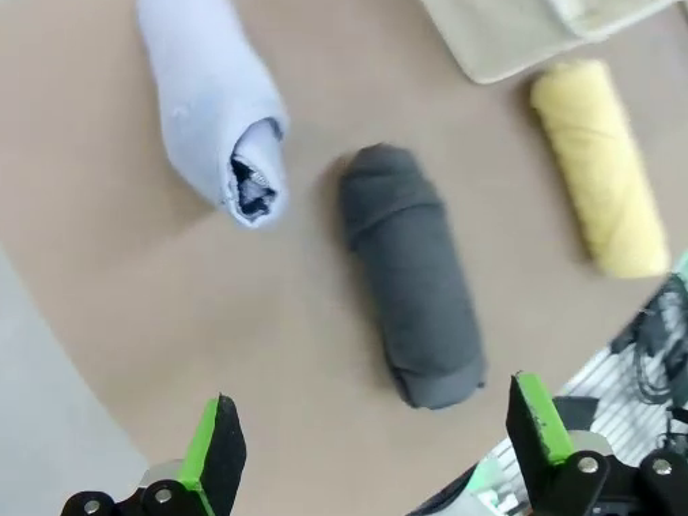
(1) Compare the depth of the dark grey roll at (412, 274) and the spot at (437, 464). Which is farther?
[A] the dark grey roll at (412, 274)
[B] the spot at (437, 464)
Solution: B
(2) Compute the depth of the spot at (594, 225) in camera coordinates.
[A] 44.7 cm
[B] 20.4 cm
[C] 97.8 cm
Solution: A
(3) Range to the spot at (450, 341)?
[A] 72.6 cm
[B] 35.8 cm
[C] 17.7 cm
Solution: B
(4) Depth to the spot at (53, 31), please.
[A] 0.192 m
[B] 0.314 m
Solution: B
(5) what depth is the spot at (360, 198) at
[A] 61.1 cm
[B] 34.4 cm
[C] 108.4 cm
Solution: B
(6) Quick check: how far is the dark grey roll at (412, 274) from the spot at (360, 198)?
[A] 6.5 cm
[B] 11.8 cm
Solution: A
